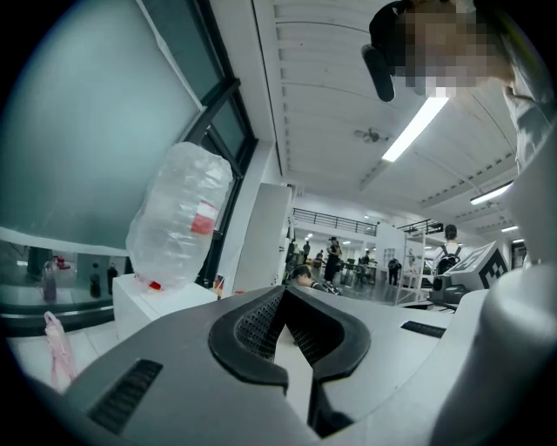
How far do you reckon the point at [211, 158] is from the point at [302, 239], in centimeters? Return JSON.
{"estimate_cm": 384}
Tell me how far into the scene the point at [248, 148] sits, measured from the camera. (in centimeters) Return JSON.
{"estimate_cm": 179}
In this picture, how far from the camera is the point at [352, 250], in centimeters? Return JSON.
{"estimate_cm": 378}
What distance is the point at [265, 164] from the camera at, in centimeters? Return JSON.
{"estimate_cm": 172}
